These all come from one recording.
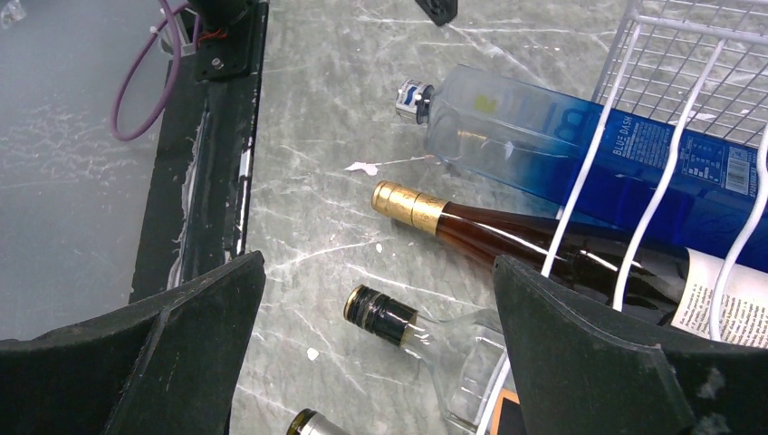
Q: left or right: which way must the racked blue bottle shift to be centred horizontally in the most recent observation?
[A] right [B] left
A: B
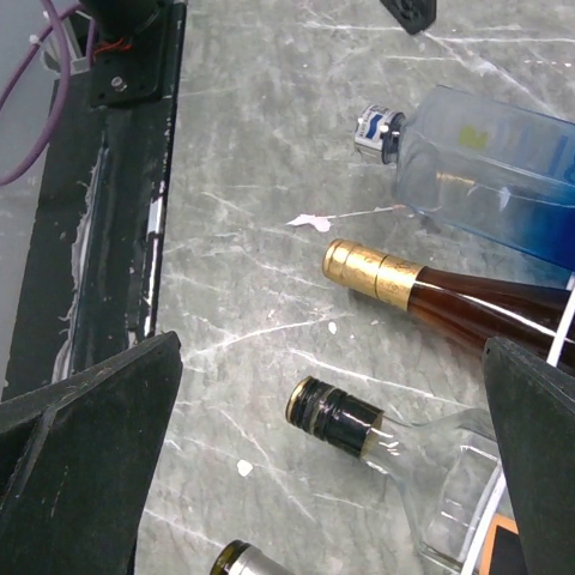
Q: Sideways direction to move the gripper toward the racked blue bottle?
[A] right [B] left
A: A
